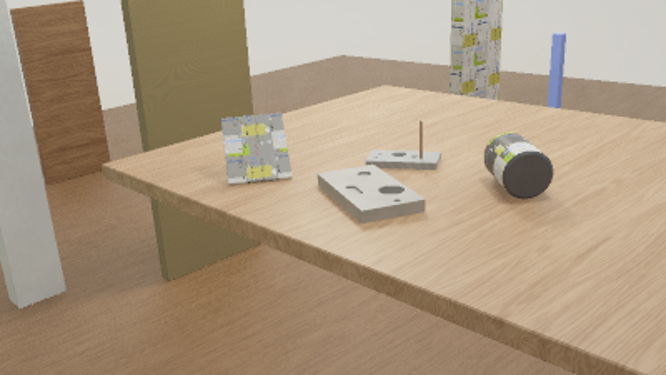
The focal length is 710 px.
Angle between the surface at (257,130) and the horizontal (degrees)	39°
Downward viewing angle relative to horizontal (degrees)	20°
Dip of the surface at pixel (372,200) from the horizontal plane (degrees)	3°
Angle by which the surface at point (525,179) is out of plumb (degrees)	0°
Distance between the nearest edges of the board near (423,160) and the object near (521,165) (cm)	8.7 cm
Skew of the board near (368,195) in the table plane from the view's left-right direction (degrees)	69°
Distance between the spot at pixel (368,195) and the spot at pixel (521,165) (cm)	22.4 cm
